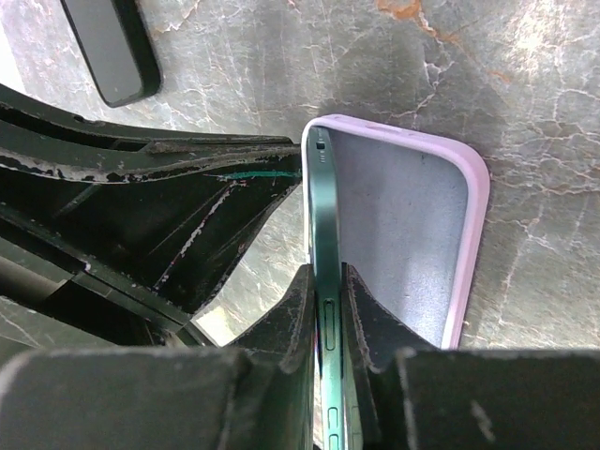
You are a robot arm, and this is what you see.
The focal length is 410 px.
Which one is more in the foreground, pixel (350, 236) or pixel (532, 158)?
Pixel (532, 158)
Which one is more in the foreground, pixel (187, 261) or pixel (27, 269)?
Pixel (27, 269)
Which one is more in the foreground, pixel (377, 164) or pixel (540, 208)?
Pixel (540, 208)
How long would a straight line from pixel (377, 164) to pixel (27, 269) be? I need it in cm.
11.4 cm
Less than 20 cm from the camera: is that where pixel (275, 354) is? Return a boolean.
True
